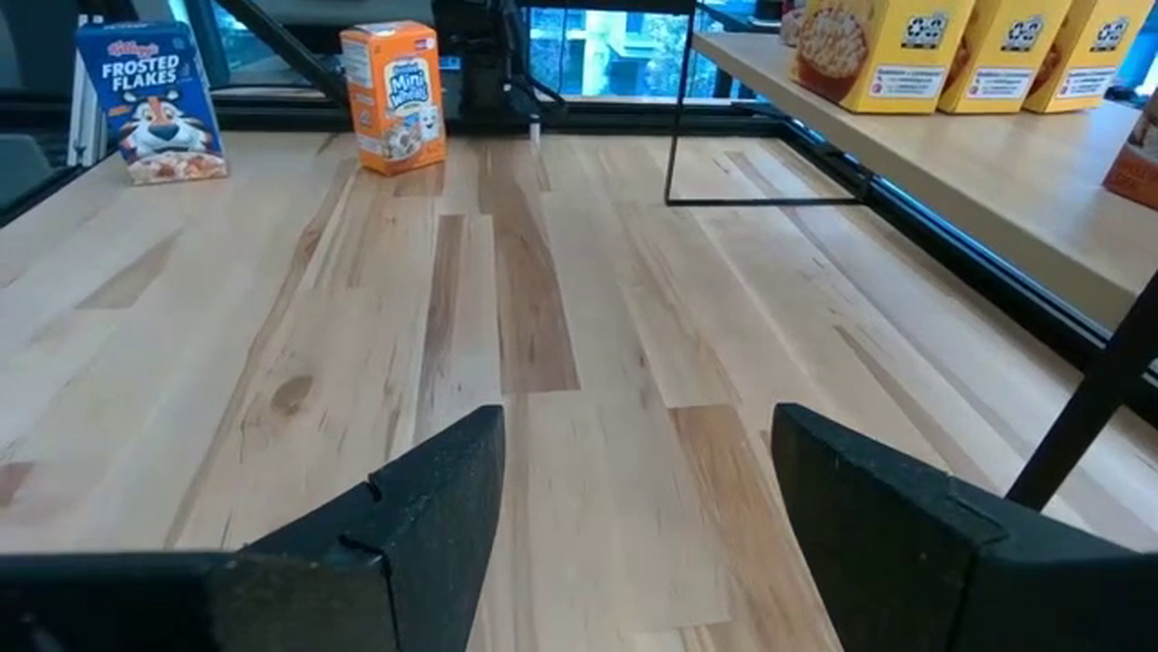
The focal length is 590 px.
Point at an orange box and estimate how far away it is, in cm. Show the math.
Location: (388, 47)
Opposite edges: (351, 103), (441, 91)
Span in the image = √((441 - 351)² + (103 - 91)²) = 91 px
Real span ≈ 8.3 cm
Distance from the camera = focal length × real span / span in the image = 590 × 8.3 / 91 = 53.8 cm
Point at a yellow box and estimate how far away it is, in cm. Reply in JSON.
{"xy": [878, 44], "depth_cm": 26.0}
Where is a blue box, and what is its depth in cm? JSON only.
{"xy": [142, 60], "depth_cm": 46.6}
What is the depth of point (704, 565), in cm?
24.2
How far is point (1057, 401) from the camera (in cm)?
34.5
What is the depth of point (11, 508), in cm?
24.4
